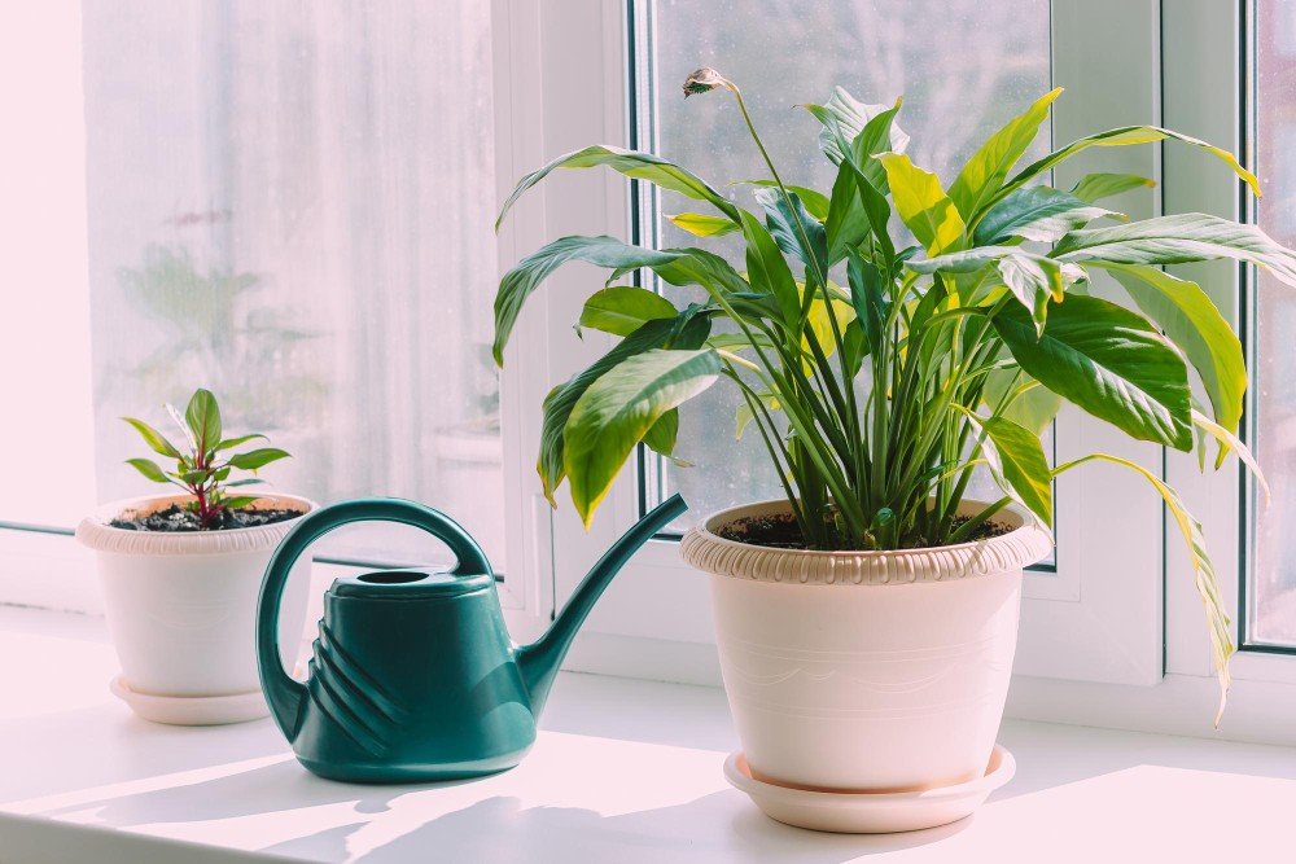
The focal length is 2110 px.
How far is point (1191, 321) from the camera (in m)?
1.285
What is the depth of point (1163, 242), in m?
1.239
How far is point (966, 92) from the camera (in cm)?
159.9
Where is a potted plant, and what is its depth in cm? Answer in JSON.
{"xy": [897, 419], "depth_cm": 134.6}
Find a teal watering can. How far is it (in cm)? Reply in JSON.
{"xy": [420, 654], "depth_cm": 145.3}
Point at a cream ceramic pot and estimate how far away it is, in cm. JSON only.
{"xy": [865, 654], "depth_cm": 130.9}
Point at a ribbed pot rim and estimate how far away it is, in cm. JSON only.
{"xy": [861, 564], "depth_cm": 129.5}
